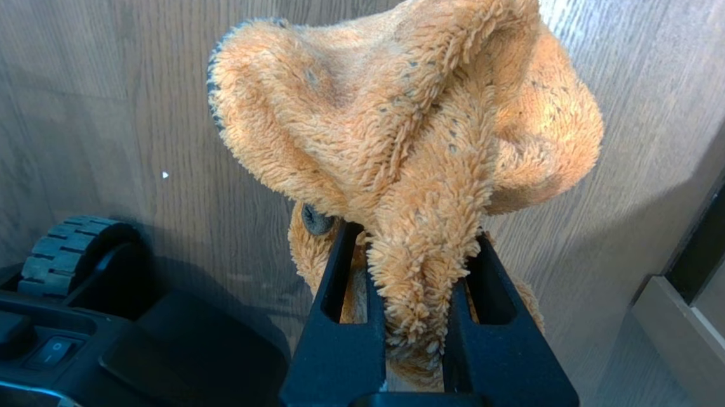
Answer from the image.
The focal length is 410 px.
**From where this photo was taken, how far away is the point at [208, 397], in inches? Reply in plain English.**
Seen from the camera, the point at [208, 397] lies at a depth of 14.9 in.

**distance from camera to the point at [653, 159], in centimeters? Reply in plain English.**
The point at [653, 159] sits 41.6 cm from the camera.

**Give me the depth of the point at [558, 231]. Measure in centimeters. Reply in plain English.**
In this image, the depth of the point at [558, 231] is roughly 46.6 cm.

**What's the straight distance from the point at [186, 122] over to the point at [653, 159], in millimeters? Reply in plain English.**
The straight-line distance between the point at [186, 122] and the point at [653, 159] is 498 mm.

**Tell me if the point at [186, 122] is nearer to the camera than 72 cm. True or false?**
True

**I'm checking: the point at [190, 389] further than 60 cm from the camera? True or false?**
False

